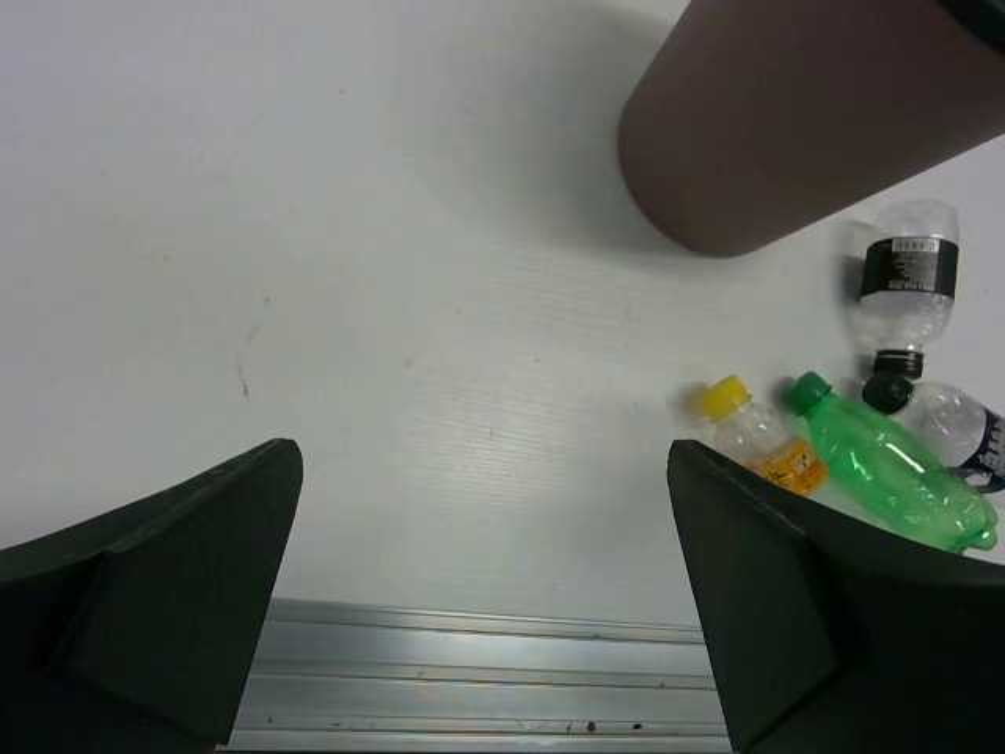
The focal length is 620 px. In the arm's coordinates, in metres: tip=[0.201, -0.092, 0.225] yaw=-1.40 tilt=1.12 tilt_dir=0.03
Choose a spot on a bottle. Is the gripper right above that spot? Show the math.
Bottle: pixel (870, 454)
Spot straight below the gripper: (394, 493)
Offset right in the image: about 0.319 m
Offset up in the image: about 0.026 m
Image right, in the arm's axes = (cos(yaw), sin(yaw)) = (cos(-1.40), sin(-1.40)) = (0.170, -0.985)
Image up, in the arm's axes = (-sin(yaw), cos(yaw)) = (0.985, 0.170)
Move = offset right * image right + offset up * image up = 0.319 * (0.170, -0.985) + 0.026 * (0.985, 0.170) = (0.080, -0.310) m
Goal = tip + move = (0.201, -0.092) + (0.080, -0.310) = (0.281, -0.402) m
Distance to move = sqrt(0.080^2 + (-0.310)^2) = 0.320 m
Lined up (within 0.02 m)? 0.320 >= 0.02, so no
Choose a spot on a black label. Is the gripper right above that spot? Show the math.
Black label: pixel (913, 263)
Spot straight below the gripper: (394, 493)
Offset right in the image: about 0.363 m
Offset up in the image: about 0.166 m
Image right, in the arm's axes = (cos(yaw), sin(yaw)) = (cos(-1.40), sin(-1.40)) = (0.170, -0.985)
Image up, in the arm's axes = (-sin(yaw), cos(yaw)) = (0.985, 0.170)
Move = offset right * image right + offset up * image up = 0.363 * (0.170, -0.985) + 0.166 * (0.985, 0.170) = (0.225, -0.329) m
Goal = tip + move = (0.201, -0.092) + (0.225, -0.329) = (0.426, -0.421) m
Distance to move = sqrt(0.225^2 + (-0.329)^2) = 0.399 m
Lined up (within 0.02 m)? 0.399 >= 0.02, so no
